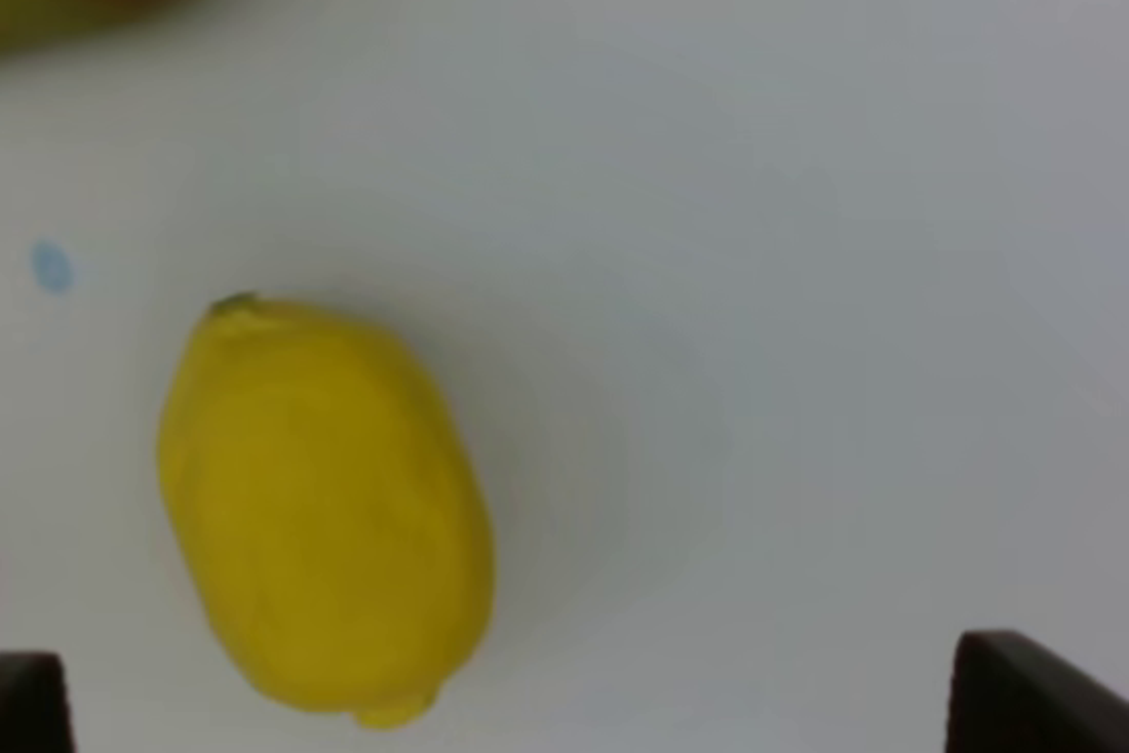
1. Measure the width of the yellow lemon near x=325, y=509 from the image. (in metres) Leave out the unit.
0.057
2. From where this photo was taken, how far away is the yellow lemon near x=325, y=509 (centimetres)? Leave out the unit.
22.6
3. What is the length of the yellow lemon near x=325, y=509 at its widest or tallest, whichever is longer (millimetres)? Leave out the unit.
90
